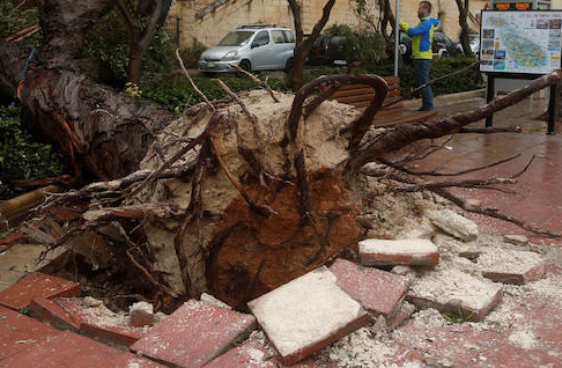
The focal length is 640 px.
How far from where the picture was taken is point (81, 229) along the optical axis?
3.64m

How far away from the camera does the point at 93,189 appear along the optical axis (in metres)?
3.88

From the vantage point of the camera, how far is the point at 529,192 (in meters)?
6.00

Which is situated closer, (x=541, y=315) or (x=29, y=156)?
(x=541, y=315)

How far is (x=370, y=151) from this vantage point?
3862 millimetres

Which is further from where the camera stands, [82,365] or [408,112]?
[408,112]

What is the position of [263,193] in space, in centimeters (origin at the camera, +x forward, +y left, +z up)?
(370, 10, -5)

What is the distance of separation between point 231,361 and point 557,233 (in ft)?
9.80

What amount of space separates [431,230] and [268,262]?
3.58 ft

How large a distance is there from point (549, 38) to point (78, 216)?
25.2 ft

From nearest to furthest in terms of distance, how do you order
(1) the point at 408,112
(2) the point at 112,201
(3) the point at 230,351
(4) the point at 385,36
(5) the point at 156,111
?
(3) the point at 230,351, (2) the point at 112,201, (5) the point at 156,111, (1) the point at 408,112, (4) the point at 385,36

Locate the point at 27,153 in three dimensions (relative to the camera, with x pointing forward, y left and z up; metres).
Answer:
(5.57, 2.22, 0.27)

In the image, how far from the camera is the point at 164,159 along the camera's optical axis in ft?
13.3

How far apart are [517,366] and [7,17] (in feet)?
23.9

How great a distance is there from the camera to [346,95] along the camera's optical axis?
808 centimetres

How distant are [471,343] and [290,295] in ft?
2.92

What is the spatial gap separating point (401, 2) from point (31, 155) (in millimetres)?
28491

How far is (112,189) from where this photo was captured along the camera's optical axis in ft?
12.5

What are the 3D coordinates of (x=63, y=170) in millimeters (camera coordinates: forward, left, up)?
(5784, 1974, 124)

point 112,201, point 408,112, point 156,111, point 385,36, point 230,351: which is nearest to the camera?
point 230,351

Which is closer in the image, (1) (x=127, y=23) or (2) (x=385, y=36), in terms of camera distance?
(1) (x=127, y=23)

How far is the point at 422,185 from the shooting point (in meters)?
4.20

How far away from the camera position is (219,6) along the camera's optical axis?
22986 millimetres
